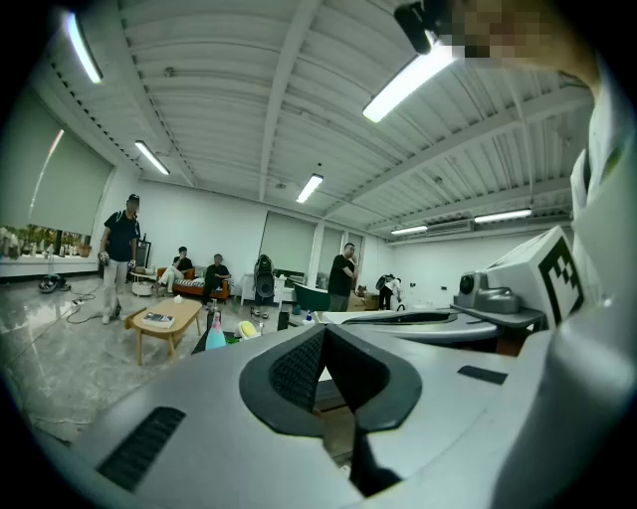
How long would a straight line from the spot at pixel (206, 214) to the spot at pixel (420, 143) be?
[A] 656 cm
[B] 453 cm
B
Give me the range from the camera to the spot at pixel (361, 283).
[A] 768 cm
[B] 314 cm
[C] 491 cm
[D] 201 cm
C
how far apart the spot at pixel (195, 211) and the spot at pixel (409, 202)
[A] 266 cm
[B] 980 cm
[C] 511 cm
C
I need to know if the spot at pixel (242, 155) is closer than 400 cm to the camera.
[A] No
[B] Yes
B
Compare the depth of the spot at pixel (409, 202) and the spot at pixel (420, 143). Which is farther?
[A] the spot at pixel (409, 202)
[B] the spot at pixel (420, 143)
A
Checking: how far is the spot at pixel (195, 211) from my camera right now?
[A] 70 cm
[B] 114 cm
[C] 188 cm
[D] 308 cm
D
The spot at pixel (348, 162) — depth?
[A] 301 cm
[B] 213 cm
B
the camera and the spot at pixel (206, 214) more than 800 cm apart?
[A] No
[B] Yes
A
